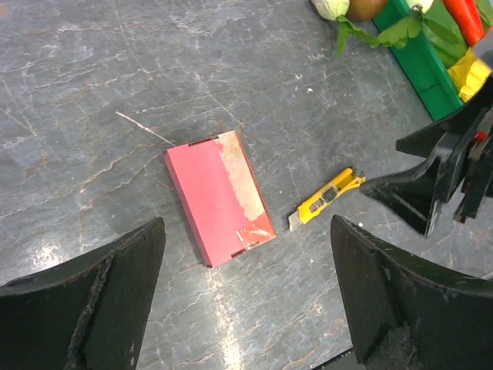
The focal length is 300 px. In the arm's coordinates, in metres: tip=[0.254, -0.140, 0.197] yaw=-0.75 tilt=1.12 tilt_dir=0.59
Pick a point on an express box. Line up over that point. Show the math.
Express box: pixel (221, 196)
Where the gripper would land: (173, 237)
Gap right in the picture ≈ 0.042 m
Gap up in the picture ≈ 0.040 m
Picture right, in the arm's axes = (cos(yaw), sin(yaw)) = (cos(-0.75), sin(-0.75)) = (0.732, -0.682)
Picture up, in the arm's axes = (-sin(yaw), cos(yaw)) = (0.682, 0.732)
Move = gap right × picture right + gap up × picture up = 0.042 × (0.732, -0.682) + 0.040 × (0.682, 0.732) = (0.058, 0.001) m
Goal = tip + move = (0.254, -0.140) + (0.058, 0.001) = (0.312, -0.139) m
Length of the move = √(0.058² + 0.001²) = 0.058 m
Lined up already (within 0.02 m)? 0.058 ≥ 0.02, so no
